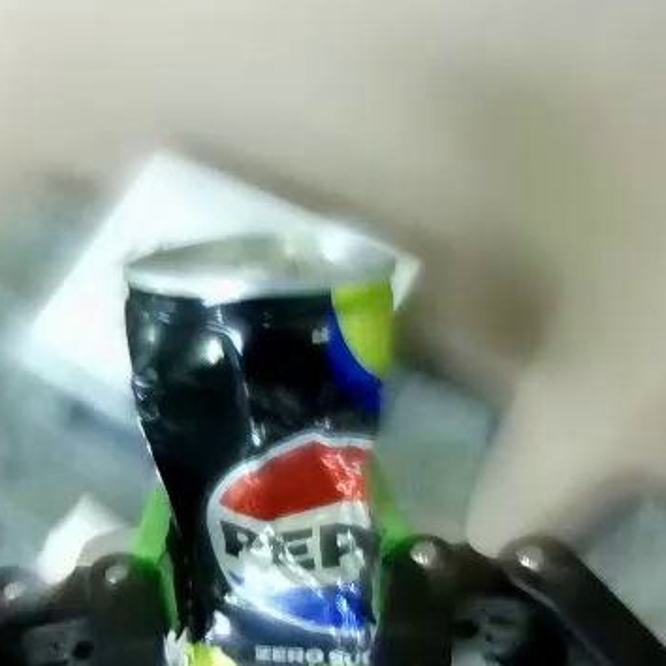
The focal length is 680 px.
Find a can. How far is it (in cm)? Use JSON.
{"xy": [258, 333], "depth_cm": 11.2}
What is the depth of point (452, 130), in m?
0.239
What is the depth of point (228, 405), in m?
0.114
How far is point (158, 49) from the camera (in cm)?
27.4
